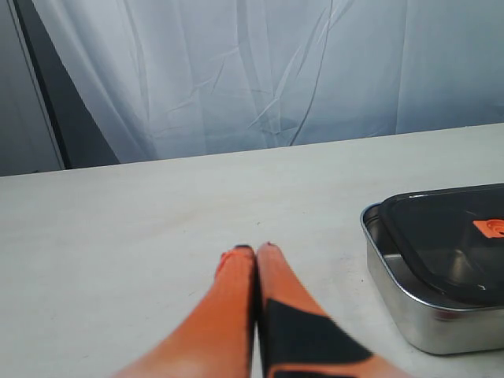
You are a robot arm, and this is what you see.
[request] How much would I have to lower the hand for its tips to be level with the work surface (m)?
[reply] 0.207
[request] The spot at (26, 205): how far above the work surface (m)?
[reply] 0.000
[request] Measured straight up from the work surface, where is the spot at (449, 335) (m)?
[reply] 0.034
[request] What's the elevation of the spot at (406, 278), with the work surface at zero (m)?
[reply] 0.061
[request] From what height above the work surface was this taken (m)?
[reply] 0.289
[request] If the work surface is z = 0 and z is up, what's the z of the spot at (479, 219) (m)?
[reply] 0.051
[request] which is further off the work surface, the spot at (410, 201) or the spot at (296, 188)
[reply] spot at (410, 201)
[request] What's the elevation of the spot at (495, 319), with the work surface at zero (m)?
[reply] 0.054
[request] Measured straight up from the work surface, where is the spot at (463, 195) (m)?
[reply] 0.065
